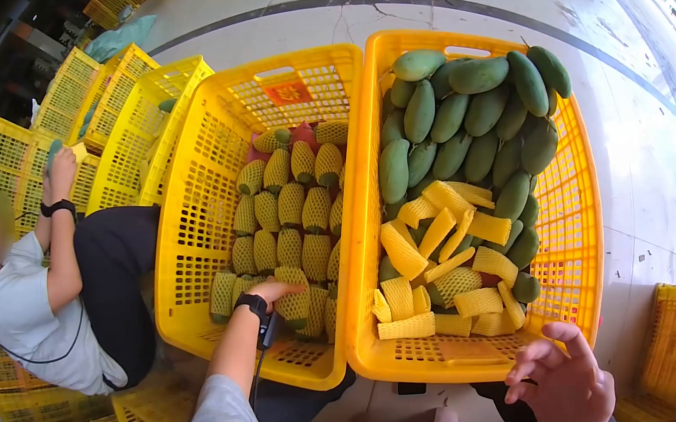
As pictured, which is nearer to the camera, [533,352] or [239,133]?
[533,352]

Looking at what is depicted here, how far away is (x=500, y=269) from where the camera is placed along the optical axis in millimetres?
472

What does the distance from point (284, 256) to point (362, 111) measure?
15.60 inches

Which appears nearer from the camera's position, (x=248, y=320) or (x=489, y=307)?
(x=248, y=320)

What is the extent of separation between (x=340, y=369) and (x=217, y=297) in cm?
38.0

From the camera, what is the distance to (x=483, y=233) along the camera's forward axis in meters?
0.47

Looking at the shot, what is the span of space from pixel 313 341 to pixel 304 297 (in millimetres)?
111

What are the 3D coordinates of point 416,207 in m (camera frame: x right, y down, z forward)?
(0.152, -0.009, 0.504)

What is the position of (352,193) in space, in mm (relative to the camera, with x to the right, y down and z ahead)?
(20, -24, 374)

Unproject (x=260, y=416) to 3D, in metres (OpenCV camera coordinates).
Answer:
(-0.122, 0.307, 0.303)

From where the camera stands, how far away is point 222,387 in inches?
8.69

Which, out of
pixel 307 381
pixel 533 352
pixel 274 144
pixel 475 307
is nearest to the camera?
pixel 533 352

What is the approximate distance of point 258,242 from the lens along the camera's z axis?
0.67 metres

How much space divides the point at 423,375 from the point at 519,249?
1.244 ft

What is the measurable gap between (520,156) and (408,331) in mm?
421

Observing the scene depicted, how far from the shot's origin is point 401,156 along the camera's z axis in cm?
49.3

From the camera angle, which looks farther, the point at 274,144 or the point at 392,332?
the point at 274,144

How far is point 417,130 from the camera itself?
48.3 cm

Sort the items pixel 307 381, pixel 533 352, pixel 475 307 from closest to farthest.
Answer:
pixel 533 352
pixel 307 381
pixel 475 307

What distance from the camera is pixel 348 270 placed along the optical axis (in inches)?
13.79

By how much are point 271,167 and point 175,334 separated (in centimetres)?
47.1

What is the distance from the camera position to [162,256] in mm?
455

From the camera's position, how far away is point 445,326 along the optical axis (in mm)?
483
